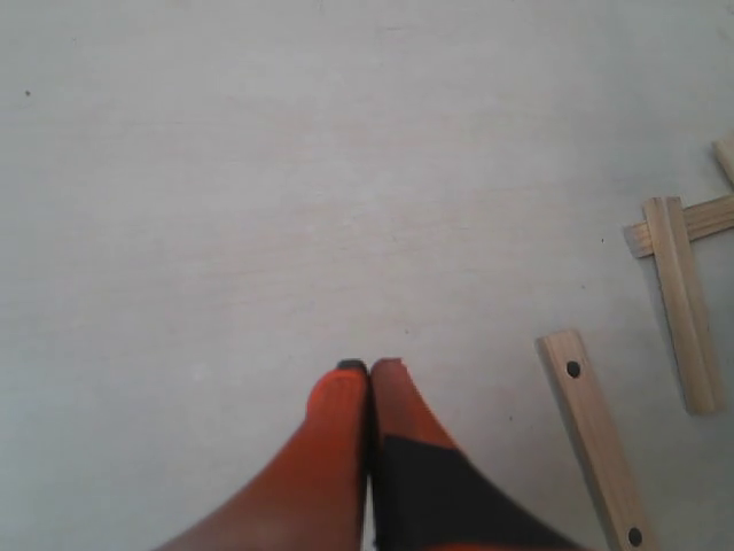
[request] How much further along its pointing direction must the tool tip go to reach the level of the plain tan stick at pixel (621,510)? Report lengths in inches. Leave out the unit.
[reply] 3.9
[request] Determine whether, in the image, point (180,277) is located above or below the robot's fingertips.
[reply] above
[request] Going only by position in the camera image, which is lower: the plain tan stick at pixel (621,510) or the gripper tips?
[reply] the plain tan stick at pixel (621,510)
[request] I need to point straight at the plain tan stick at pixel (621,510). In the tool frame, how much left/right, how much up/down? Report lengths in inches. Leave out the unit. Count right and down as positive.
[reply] (4.5, 5.1)
